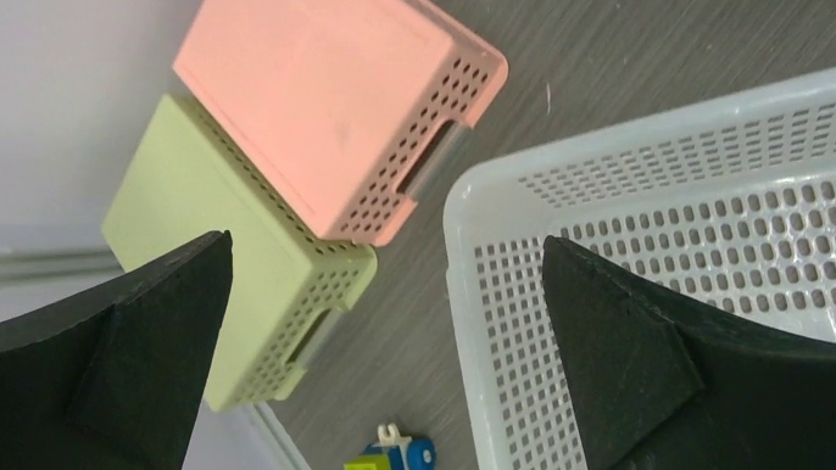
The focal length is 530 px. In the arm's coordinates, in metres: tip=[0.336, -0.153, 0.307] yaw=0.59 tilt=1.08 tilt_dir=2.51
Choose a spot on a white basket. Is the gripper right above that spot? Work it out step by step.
White basket: pixel (737, 195)
Where the gripper would land: (602, 239)
Gap right in the picture ≈ 0.087 m
Gap up in the picture ≈ 0.027 m
Picture right, in the arm's axes = (cos(yaw), sin(yaw)) = (cos(0.59), sin(0.59)) = (0.831, 0.556)
Picture up, in the arm's axes = (-sin(yaw), cos(yaw)) = (-0.556, 0.831)
Move = gap right × picture right + gap up × picture up = 0.087 × (0.831, 0.556) + 0.027 × (-0.556, 0.831) = (0.057, 0.071) m
New position = tip + move = (0.336, -0.153) + (0.057, 0.071) = (0.393, -0.082) m
Length of the move = √(0.057² + 0.071²) = 0.091 m
Lined up (within 0.02 m)? 0.091 ≥ 0.02, so no
